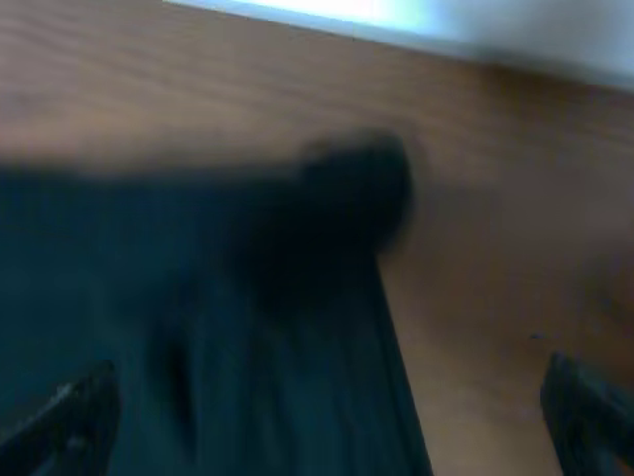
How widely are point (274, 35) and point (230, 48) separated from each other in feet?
0.070

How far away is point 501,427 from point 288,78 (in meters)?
0.172

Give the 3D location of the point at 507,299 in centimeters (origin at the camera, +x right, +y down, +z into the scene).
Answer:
(7.9, 2.5, 17.4)

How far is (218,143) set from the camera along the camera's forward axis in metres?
0.191

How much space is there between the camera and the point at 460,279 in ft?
0.578

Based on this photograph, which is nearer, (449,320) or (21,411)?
(21,411)

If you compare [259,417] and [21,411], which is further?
[259,417]

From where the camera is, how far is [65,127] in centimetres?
19.5

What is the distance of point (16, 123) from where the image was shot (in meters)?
0.197

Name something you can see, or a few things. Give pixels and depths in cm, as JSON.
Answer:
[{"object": "cloth", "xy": [107, 291], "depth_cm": 18.1}]

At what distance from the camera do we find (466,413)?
16.7 centimetres

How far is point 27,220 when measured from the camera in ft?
0.618

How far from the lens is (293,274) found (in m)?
0.179

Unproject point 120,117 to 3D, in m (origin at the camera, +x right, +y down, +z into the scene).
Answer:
(-0.089, -0.055, 0.195)

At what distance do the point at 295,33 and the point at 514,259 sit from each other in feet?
0.463

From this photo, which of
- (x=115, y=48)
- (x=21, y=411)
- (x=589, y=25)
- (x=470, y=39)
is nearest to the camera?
(x=21, y=411)

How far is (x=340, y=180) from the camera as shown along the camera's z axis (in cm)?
18.6

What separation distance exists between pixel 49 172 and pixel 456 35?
0.188 meters
